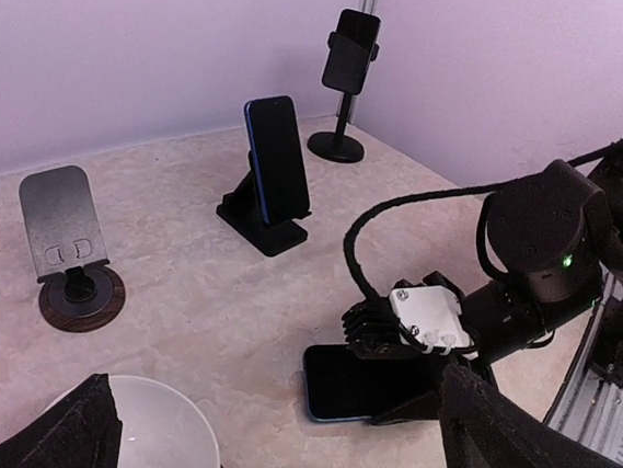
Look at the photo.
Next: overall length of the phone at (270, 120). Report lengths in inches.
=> 5.6
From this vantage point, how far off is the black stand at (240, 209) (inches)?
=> 20.5
